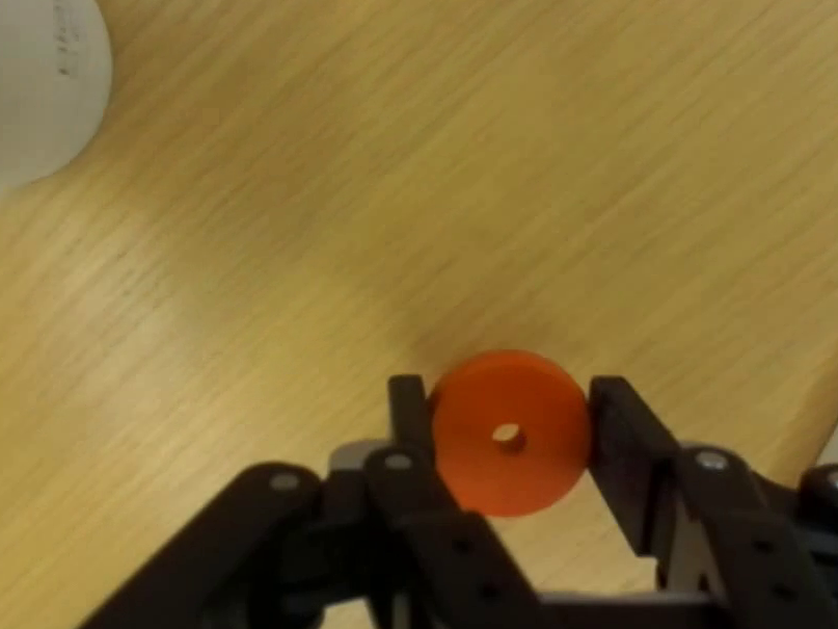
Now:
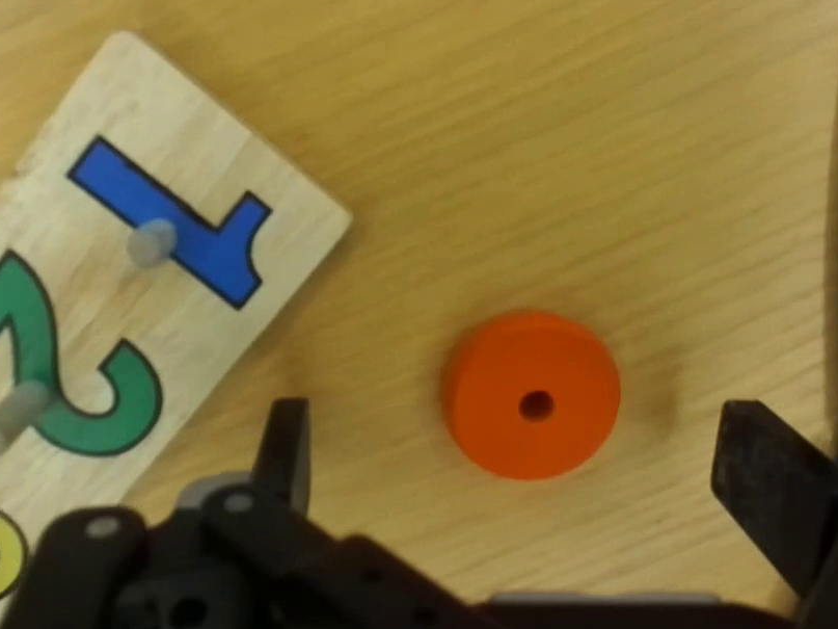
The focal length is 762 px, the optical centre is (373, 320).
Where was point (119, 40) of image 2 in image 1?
out of view
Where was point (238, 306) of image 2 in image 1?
out of view
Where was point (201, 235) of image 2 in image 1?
out of view
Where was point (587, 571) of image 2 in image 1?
out of view
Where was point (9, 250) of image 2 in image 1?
out of view
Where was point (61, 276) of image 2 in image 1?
out of view
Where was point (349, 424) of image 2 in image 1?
out of view
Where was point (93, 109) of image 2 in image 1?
out of view
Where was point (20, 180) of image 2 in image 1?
out of view
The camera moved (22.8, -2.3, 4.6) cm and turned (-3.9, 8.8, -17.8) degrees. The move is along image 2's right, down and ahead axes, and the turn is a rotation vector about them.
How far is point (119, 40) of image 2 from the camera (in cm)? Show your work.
Match in image 1: out of view, so can't triangulate
Depth ≈ 13.2 cm
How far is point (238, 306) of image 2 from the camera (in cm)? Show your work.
Match in image 1: out of view, so can't triangulate
Depth ≈ 14.6 cm
